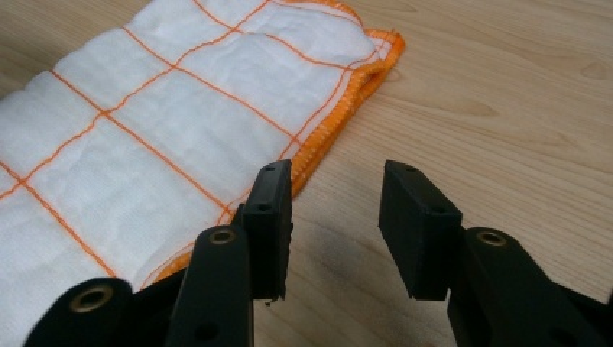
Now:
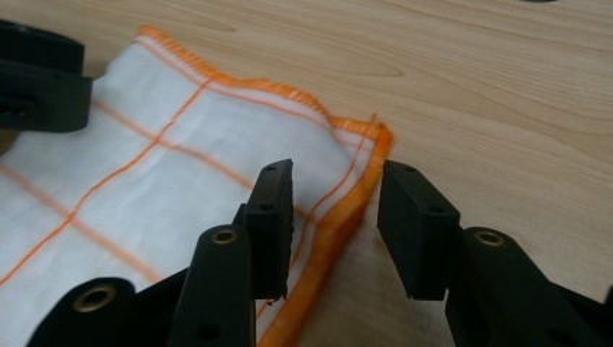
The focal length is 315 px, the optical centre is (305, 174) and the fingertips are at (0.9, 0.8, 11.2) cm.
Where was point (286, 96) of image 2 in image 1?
[333, 6]
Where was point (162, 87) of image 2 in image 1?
out of view
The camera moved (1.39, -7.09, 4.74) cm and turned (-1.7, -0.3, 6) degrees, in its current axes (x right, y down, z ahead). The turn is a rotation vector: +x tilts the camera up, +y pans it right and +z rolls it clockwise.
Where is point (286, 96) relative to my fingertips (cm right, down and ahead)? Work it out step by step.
In image 1: (333, 6)
Lens distortion: small
With the camera's turn undone = (333, 6) rotated by (1.7, 0.3, -6) degrees = (317, -8)
Parallax in y = -8 - 96 = -104 px
Pixels from centre = -8 - 174 = -182 px
Depth = (focal length × move down - pixels from centre × move ahead) / parallax = (315 × (-7.09) - (-182) × 4.74) / (-104) = (-2233.35 - (-862.68)) / (-104) = -1370.67 / (-104) = 13.2 cm
Right of the camera = (x - centre x) × depth / focal length = (286 - 305) × 13.2 / 315 = -0.8 cm
Down from the camera = (y - centre y) × depth / focal length = (96 - 174) × 13.2 / 315 = -3.3 cm
Offset = (right, down, depth) - fingertips = (-0.8, -3.3, 13.2) - (0.9, 0.8, 11.2) = (-1.7, -4.1, 2.0) cm
Is that point where the fingertips would close? no
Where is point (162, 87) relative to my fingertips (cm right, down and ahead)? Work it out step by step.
In image 1: out of view, so can't triangulate
Depth ≈ 14.2 cm
Right of the camera = (x - centre x) × depth / focal length = (162 - 305) × 14.2 / 315 = -6.4 cm
Down from the camera = (y - centre y) × depth / focal length = (87 - 174) × 14.2 / 315 = -3.9 cm
Offset = (right, down, depth) - fingertips = (-6.4, -3.9, 14.2) - (0.9, 0.8, 11.2) = (-7.3, -4.7, 3.0) cm
Is that point where the fingertips would close? no
